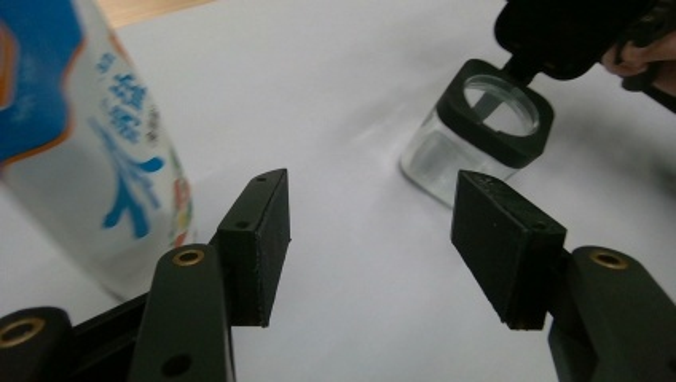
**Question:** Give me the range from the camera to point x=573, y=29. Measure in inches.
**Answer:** about 9.1 inches

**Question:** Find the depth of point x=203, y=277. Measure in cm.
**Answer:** about 6.5 centimeters

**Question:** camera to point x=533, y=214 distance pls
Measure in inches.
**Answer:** about 3.1 inches

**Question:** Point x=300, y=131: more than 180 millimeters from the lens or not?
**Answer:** yep

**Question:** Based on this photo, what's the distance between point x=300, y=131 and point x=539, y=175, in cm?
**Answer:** about 23.1 centimeters

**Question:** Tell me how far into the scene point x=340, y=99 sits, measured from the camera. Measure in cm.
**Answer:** about 31.4 centimeters

